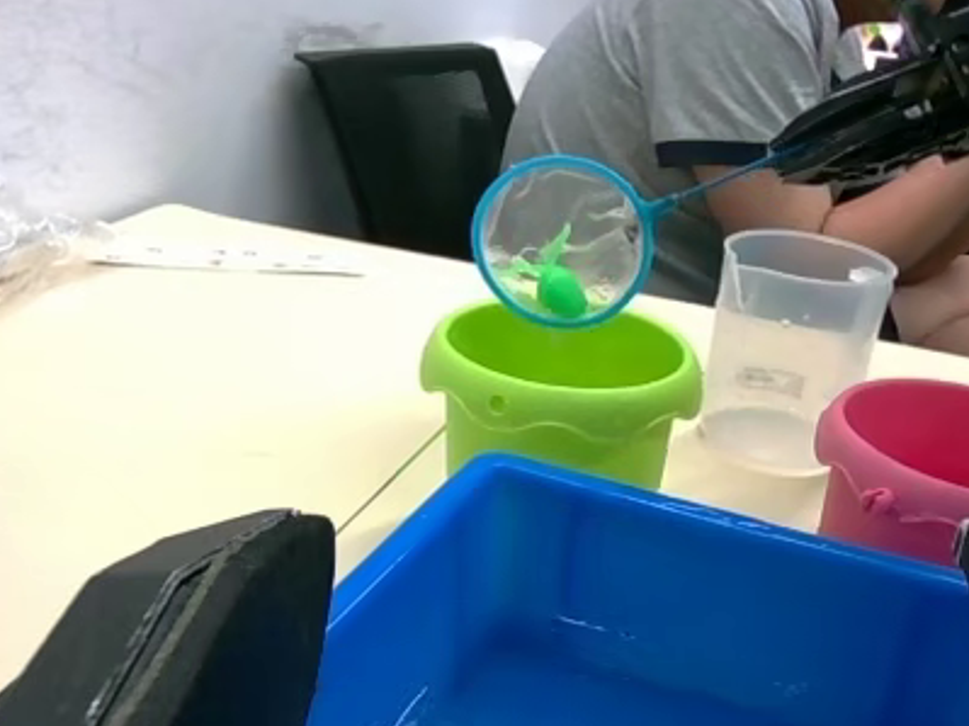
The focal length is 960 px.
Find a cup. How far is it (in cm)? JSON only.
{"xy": [805, 295], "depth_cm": 48.2}
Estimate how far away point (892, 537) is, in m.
0.344
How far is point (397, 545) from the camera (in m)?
0.282
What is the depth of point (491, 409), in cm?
35.9
